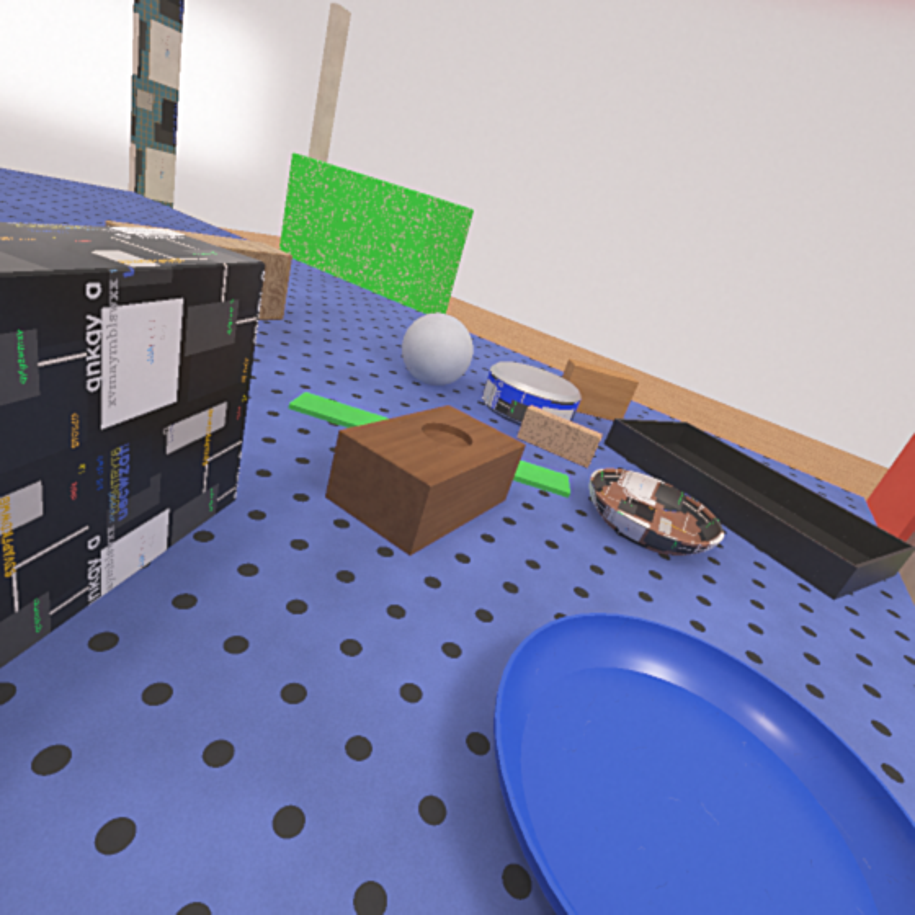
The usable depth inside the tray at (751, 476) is 0.9 inches.
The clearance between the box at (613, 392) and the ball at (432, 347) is 4.2 inches.
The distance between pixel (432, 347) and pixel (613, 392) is 7.9 inches.
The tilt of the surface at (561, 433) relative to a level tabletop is 89 degrees.
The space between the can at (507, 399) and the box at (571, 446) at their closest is 0.7 inches.
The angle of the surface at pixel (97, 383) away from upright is 0 degrees.
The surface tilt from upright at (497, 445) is 89 degrees.
